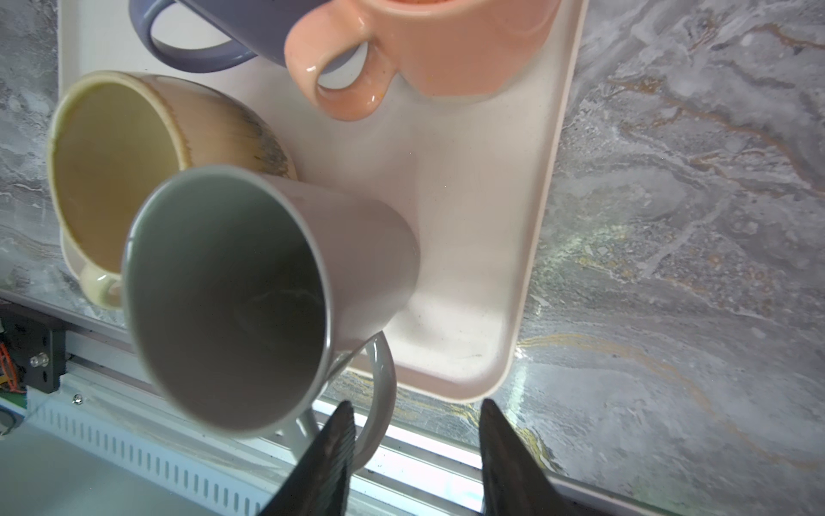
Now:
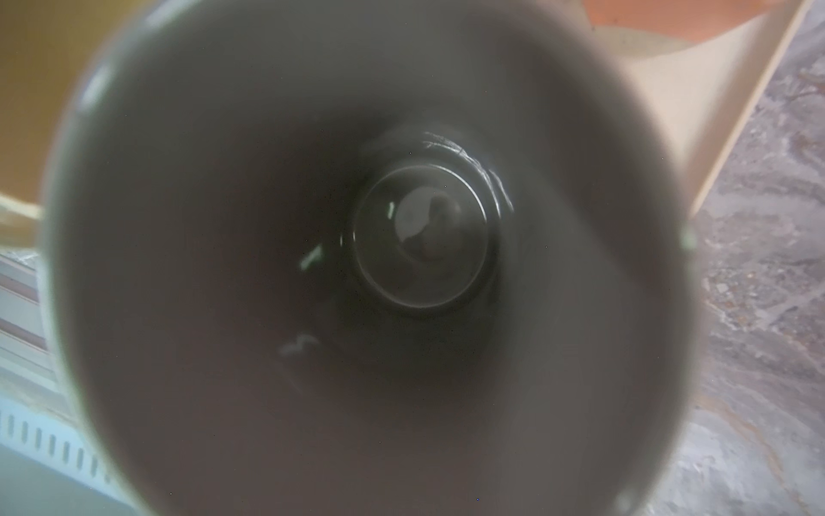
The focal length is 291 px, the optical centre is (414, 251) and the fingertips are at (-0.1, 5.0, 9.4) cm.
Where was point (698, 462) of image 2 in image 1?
[630, 406]
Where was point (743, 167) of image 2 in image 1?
[588, 155]
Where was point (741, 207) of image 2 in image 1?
[597, 185]
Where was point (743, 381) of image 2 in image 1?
[646, 326]
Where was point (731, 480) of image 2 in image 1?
[666, 418]
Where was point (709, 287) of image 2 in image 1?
[593, 252]
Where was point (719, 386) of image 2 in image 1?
[627, 334]
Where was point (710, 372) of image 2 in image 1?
[615, 323]
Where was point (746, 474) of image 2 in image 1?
[677, 412]
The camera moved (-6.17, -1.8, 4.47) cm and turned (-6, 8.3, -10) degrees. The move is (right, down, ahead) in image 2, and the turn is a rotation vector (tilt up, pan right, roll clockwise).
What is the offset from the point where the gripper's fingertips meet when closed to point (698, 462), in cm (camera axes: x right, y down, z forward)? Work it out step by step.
Match in image 1: (630, 406)
Lens distortion: small
Without the rotation = (630, 406) rotated by (6, -8.3, 10) degrees = (539, 385)
Disparity in x = 539 − 698 = -159 px
Pixels from centre = 539 − 414 = 125 px
Depth = (focal length × move right − pixels from centre × move ahead) / disparity = (291 × (-6.17) − 125 × 4.47) / (-159) = (-1795.47 − 558.75) / (-159) = -2354.22 / (-159) = 14.8 cm
Right of the camera ≈ 14.5 cm
Down from the camera ≈ 10.1 cm
Offset = (right, down, depth) − fingertips = (14.5, 10.1, 14.8) − (-0.1, 5.0, 9.4) = (14.6, 5.1, 5.4) cm
Between the fingers? no
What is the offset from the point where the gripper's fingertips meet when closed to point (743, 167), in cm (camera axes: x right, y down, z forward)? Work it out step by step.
Match in image 1: (588, 155)
Lens distortion: small
Without the rotation = (588, 155) rotated by (6, -8.3, 10) degrees = (555, 156)
Disparity in x = 555 − 743 = -188 px
Pixels from centre = 555 − 414 = 141 px
Depth = (focal length × move right − pixels from centre × move ahead) / disparity = (291 × (-6.17) − 141 × 4.47) / (-188) = (-1795.47 − 630.27) / (-188) = -2425.74 / (-188) = 12.9 cm
Right of the camera ≈ 14.7 cm
Down from the camera ≈ -3.5 cm
Offset = (right, down, depth) − fingertips = (14.7, -3.5, 12.9) − (-0.1, 5.0, 9.4) = (14.8, -8.5, 3.5) cm
Between the fingers? no
